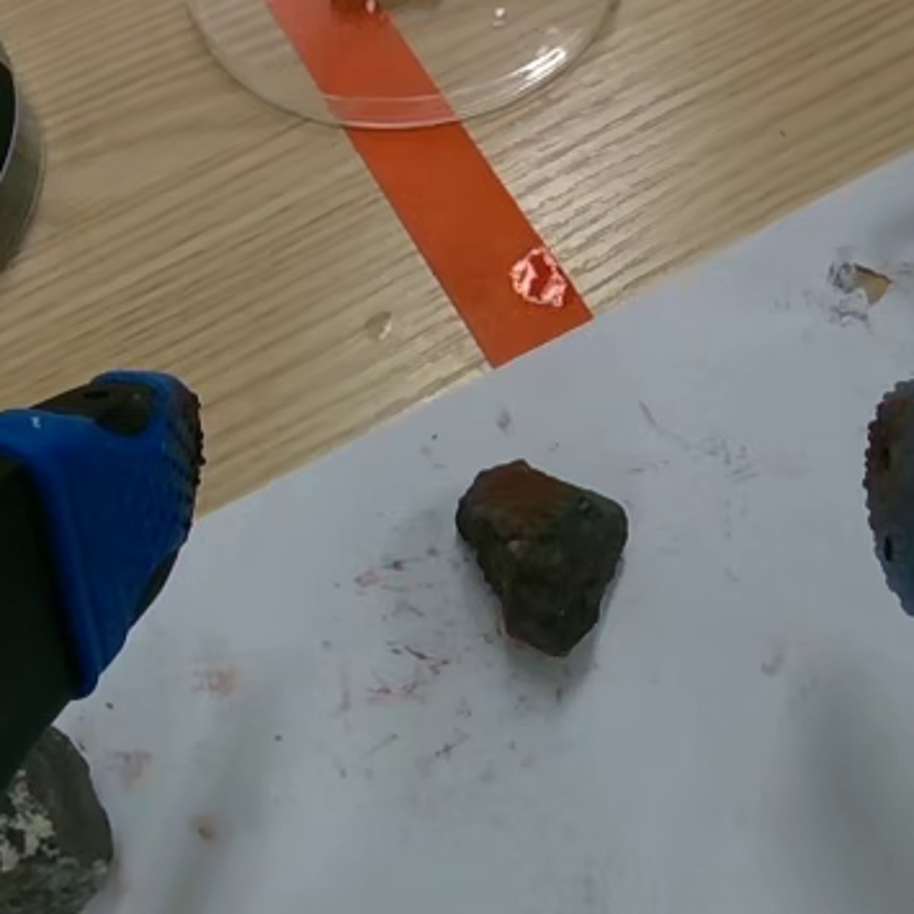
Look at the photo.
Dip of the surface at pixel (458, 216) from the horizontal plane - 0 deg
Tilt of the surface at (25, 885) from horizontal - 69 deg
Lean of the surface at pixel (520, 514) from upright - 71 deg
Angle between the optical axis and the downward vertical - 21 deg
